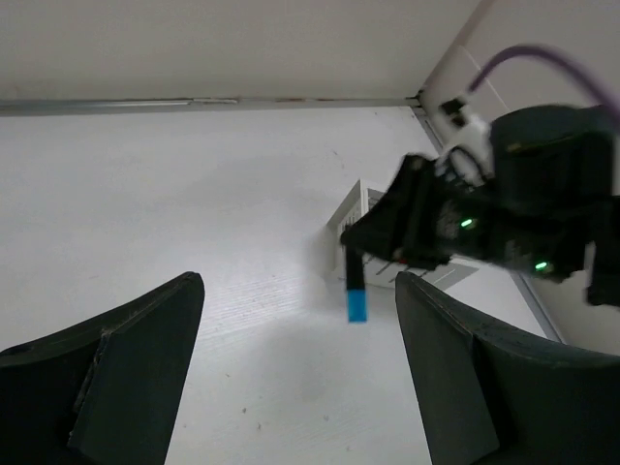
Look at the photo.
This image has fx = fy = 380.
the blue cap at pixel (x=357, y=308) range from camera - 38.3 centimetres
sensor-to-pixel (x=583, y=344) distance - 71.6 centimetres
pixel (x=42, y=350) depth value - 7.3 centimetres
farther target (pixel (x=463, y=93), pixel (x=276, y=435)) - Pixel (x=463, y=93)
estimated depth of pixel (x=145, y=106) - 63.3 centimetres
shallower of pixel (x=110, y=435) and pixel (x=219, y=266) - Pixel (x=110, y=435)
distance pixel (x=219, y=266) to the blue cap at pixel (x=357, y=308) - 24.1 centimetres
